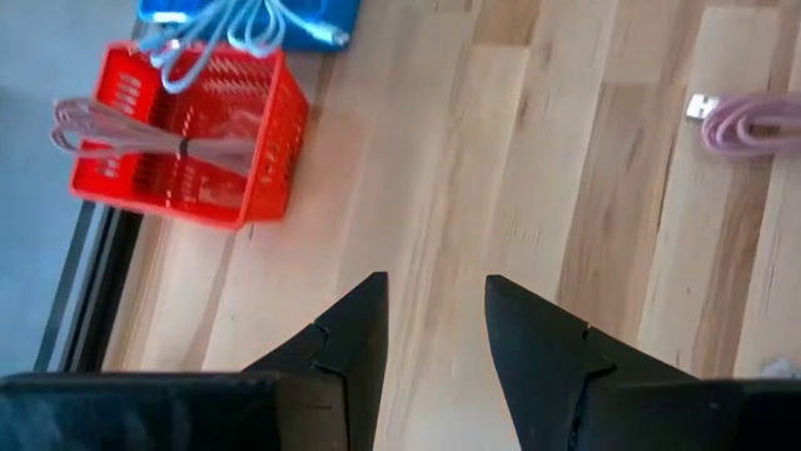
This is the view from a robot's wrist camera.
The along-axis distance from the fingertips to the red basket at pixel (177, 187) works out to 217 mm.
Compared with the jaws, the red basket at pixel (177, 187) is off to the left.
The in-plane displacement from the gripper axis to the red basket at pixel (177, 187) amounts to 192 mm left and 23 mm down.
